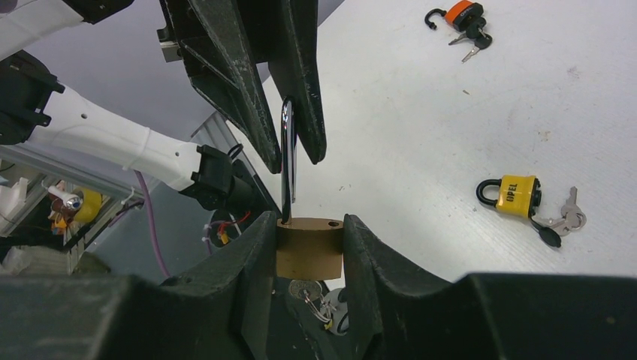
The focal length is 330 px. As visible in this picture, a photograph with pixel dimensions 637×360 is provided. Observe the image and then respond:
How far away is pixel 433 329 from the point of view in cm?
4.7

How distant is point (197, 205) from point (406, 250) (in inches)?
17.95

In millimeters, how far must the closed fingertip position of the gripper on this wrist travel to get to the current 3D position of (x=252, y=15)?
102

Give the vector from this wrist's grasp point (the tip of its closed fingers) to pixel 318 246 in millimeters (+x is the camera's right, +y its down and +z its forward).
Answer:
(4, 10, -9)

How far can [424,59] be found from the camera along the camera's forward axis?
0.55 m

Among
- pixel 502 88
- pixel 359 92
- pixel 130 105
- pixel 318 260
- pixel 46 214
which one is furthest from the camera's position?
pixel 46 214

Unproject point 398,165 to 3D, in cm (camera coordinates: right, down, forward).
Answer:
(12.6, -2.2, 49.8)

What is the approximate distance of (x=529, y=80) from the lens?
44.6 cm

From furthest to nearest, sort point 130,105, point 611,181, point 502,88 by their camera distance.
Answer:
point 130,105 → point 502,88 → point 611,181

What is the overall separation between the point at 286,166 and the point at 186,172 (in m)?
0.39

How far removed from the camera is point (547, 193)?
1.257 feet

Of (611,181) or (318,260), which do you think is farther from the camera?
(611,181)

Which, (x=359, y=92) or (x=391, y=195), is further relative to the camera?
(x=359, y=92)

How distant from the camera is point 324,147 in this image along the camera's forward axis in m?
0.14

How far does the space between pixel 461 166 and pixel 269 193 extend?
1.094 feet

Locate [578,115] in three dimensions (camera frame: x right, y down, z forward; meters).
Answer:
(0.325, -0.080, 0.399)

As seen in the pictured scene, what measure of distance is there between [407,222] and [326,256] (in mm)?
338

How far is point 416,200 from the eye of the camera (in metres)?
0.46

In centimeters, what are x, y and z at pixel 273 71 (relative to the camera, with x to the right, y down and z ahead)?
(-2.2, -5.6, 16.7)

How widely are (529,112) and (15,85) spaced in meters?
0.61

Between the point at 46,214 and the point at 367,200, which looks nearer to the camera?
the point at 367,200

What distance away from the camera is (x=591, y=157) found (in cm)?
37.5

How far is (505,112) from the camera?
17.58 inches

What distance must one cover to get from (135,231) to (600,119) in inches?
34.93

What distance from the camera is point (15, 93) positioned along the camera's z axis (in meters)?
0.34

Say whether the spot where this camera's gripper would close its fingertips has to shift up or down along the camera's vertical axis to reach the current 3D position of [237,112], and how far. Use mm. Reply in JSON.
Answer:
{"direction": "up", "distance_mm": 51}

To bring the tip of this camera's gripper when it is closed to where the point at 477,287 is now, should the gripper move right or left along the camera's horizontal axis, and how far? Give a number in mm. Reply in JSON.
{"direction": "right", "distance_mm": 20}
